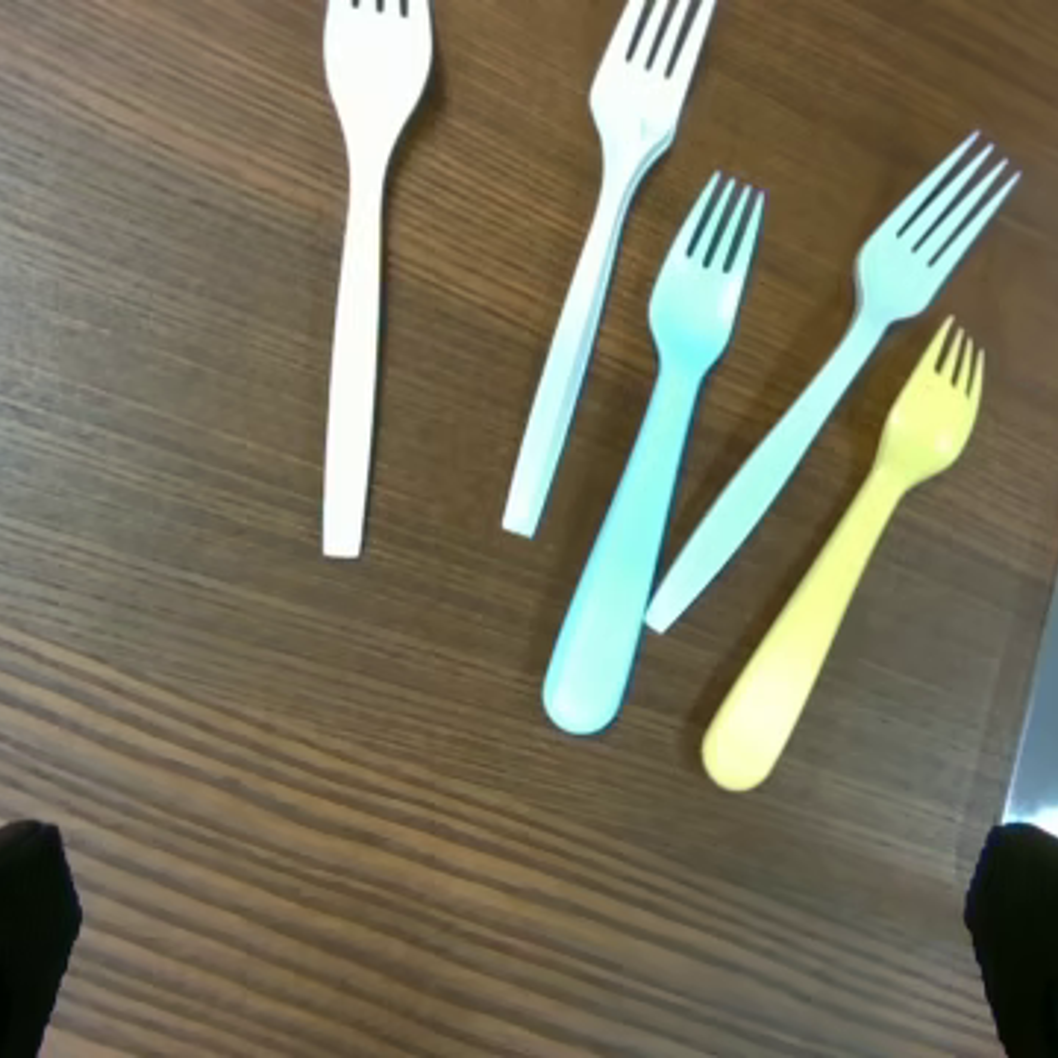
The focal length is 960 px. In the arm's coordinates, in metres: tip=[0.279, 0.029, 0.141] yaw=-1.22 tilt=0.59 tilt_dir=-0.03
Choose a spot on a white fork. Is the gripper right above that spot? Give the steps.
White fork: at (374, 63)
Where the gripper would land: (378, 706)
Error right in the picture ≈ -0.005 m
Error up in the picture ≈ 0.166 m
Picture right, in the arm's axes = (cos(yaw), sin(yaw)) = (cos(-1.22), sin(-1.22)) = (0.344, -0.939)
Picture up, in the arm's axes = (-sin(yaw), cos(yaw)) = (0.939, 0.344)
Move = error right * picture right + error up * picture up = -0.005 * (0.344, -0.939) + 0.166 * (0.939, 0.344) = (0.154, 0.062) m
New position = tip + move = (0.279, 0.029) + (0.154, 0.062) = (0.433, 0.091) m
Length of the move = sqrt(0.154^2 + 0.062^2) = 0.166 m
Lined up (within 0.02 m)? 0.166 >= 0.02, so no
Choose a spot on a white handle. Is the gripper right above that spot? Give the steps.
White handle: at (565, 368)
Where the gripper would land: (378, 706)
Error right in the picture ≈ 0.048 m
Error up in the picture ≈ 0.091 m
Picture right, in the arm's axes = (cos(yaw), sin(yaw)) = (cos(-1.22), sin(-1.22)) = (0.344, -0.939)
Picture up, in the arm's axes = (-sin(yaw), cos(yaw)) = (0.939, 0.344)
Move = error right * picture right + error up * picture up = 0.048 * (0.344, -0.939) + 0.091 * (0.939, 0.344) = (0.102, -0.014) m
New position = tip + move = (0.279, 0.029) + (0.102, -0.014) = (0.381, 0.015) m
Length of the move = sqrt(0.102^2 + (-0.014)^2) = 0.103 m
Lined up (within 0.02 m)? 0.103 >= 0.02, so no
